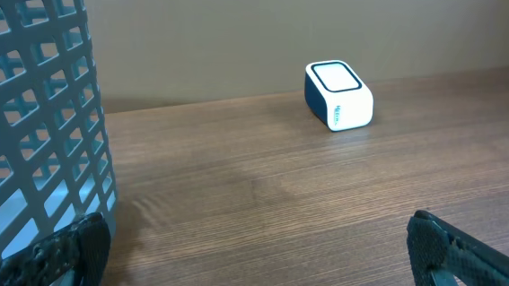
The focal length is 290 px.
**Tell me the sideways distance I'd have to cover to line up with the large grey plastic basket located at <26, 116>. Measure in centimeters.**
Around 13.4 centimeters left.

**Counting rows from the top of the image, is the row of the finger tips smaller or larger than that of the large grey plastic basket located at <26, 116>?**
The row number is larger for the finger tips.

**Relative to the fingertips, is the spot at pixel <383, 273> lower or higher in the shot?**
The spot at pixel <383, 273> is lower in the shot.

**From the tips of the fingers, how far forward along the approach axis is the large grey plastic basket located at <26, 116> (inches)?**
Close to 3.2 inches.

